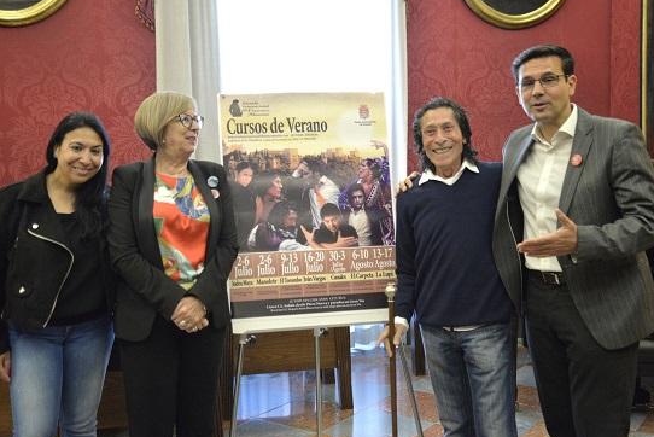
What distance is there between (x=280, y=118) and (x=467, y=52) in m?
2.26

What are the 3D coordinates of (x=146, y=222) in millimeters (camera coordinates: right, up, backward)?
(-569, -13, -1768)

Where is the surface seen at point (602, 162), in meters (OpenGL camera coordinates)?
(0.81, 0.16, -1.66)

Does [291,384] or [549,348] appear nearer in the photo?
[549,348]

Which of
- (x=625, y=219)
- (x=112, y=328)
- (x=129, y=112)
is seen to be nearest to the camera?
(x=625, y=219)

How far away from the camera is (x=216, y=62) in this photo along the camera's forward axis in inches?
140

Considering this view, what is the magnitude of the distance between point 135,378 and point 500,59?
3.37m

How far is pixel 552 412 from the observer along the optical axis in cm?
188

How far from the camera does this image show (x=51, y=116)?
3413 mm

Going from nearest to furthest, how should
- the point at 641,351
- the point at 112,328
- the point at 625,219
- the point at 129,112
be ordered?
the point at 625,219, the point at 112,328, the point at 641,351, the point at 129,112

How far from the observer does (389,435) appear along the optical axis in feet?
9.39

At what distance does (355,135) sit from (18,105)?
7.42ft

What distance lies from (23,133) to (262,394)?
217 cm

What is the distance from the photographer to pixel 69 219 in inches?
69.8

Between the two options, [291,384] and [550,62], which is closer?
[550,62]

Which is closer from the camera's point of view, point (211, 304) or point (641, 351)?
point (211, 304)

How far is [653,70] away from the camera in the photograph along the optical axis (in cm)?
389

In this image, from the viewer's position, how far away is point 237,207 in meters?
2.18

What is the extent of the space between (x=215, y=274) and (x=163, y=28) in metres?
2.15

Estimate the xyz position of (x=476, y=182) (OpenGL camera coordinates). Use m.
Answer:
(0.50, 0.12, -1.88)

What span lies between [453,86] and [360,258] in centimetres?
225

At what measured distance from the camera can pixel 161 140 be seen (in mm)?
1851

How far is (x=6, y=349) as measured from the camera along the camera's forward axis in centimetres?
177
